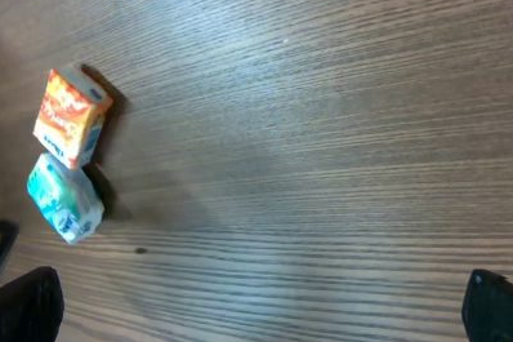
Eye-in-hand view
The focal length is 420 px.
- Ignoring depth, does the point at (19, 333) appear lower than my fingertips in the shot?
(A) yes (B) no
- A
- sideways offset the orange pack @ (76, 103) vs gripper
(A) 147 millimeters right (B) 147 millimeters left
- B
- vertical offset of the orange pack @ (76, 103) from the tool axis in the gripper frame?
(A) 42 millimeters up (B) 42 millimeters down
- B
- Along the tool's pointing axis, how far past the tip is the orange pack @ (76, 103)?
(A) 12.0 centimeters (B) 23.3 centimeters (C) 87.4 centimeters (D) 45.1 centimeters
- B
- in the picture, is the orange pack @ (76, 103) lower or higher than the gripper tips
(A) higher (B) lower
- A
